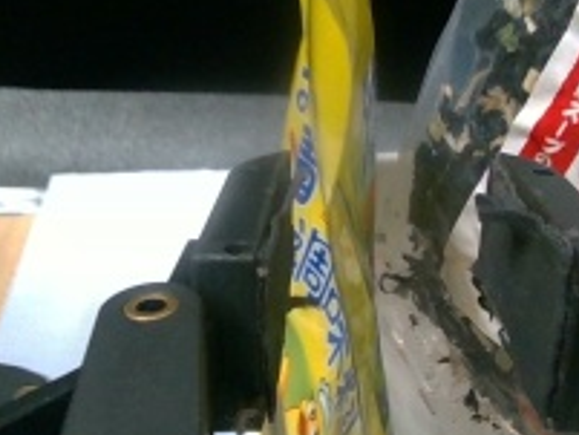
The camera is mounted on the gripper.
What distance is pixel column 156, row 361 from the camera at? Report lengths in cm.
6
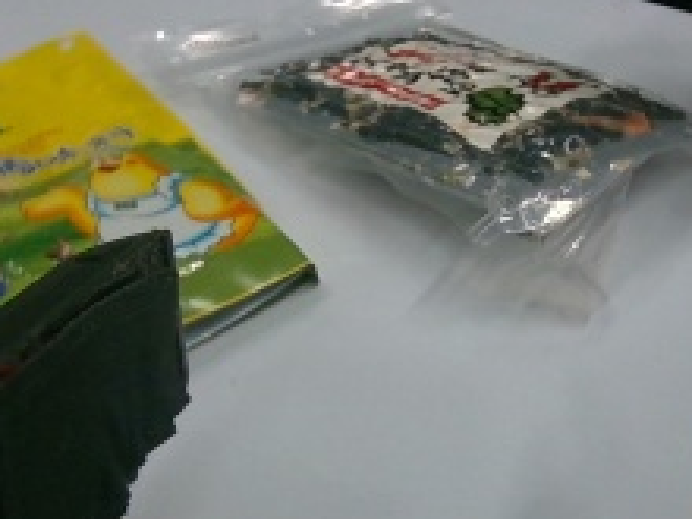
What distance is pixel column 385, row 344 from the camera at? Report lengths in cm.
23
